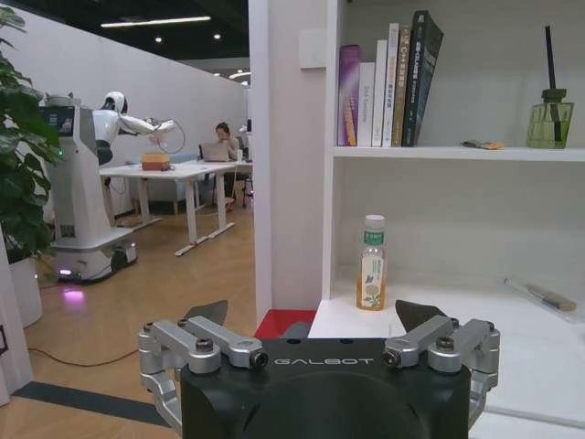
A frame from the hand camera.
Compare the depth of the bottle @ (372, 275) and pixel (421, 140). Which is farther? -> Pixel (421, 140)
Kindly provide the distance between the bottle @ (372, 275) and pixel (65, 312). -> 225 cm
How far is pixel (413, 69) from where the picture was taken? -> 71 cm
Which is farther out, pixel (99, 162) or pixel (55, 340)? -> Pixel (99, 162)
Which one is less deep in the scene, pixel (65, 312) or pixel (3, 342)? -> Pixel (3, 342)
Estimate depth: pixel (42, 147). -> 204 cm
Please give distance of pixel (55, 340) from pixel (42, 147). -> 109 cm
